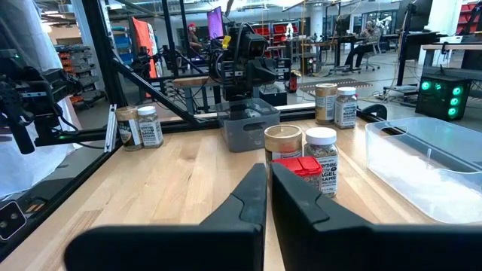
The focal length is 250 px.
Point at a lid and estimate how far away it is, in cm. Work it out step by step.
Location: (320, 135)
Opposite edges: (306, 136), (336, 136)
Size in the image = 336 − 306 = 30 px
Physical size ≈ 4.2 cm
Distance = focal length × physical size ÷ size in the image = 250 × 4.2 ÷ 30 = 35.0 cm
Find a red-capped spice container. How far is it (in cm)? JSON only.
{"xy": [305, 166], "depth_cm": 33.1}
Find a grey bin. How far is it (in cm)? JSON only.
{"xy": [246, 116], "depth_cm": 58.8}
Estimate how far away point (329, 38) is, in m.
4.705
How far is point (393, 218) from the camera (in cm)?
33.8
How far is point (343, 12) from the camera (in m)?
4.578
